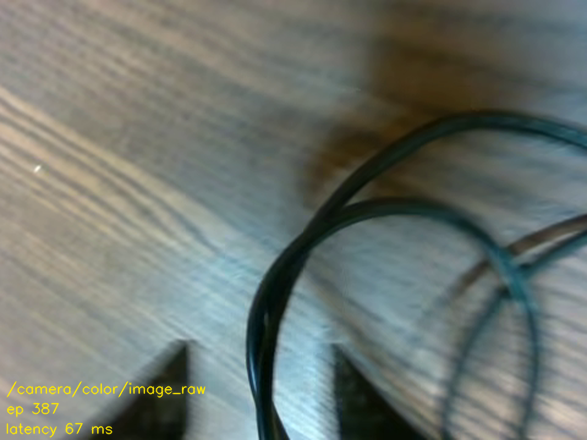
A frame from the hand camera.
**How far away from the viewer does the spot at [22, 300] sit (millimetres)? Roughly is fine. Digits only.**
175

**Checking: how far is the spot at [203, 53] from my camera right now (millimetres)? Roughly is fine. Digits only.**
112

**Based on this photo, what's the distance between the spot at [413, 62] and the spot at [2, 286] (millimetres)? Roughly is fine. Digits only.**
195

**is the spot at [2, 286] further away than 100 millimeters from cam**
Yes.

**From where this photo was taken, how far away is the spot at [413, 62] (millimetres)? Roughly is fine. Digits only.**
100

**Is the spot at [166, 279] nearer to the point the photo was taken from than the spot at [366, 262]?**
No.

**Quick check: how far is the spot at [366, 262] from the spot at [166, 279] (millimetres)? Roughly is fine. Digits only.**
74

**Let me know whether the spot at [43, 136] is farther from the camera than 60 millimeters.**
Yes.

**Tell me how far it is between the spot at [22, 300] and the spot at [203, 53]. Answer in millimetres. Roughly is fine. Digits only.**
145

